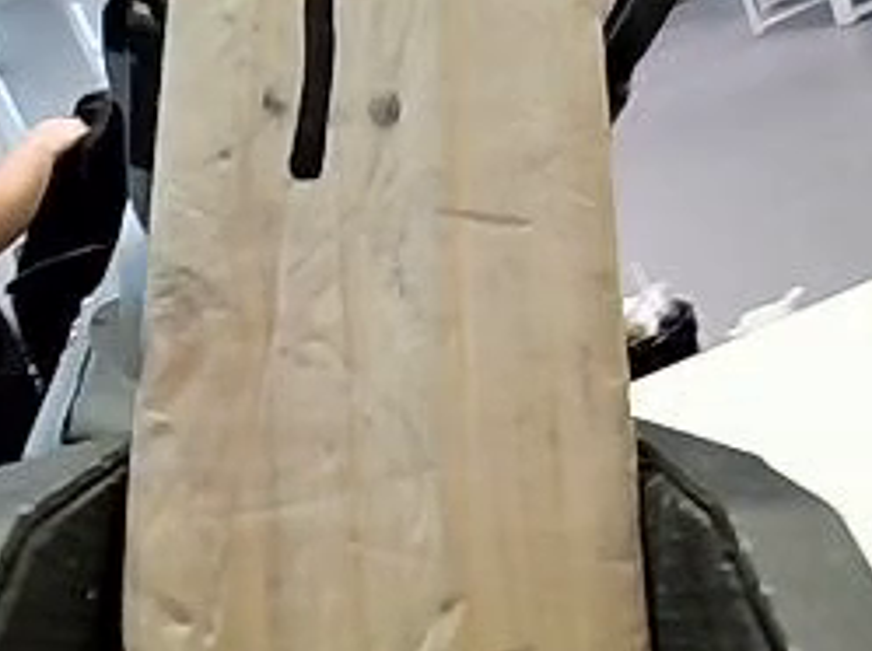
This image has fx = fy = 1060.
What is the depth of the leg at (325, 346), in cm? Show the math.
True size: about 3.6 cm
Edges: (145, 346), (625, 346)
Size in the image = 625 - 145 = 480 px
Distance from the camera = focal length * true size / size in the image = 1060 * 3.6 / 480 = 8.0 cm
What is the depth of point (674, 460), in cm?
7.7
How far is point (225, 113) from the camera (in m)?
0.083
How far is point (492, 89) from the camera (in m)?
0.083
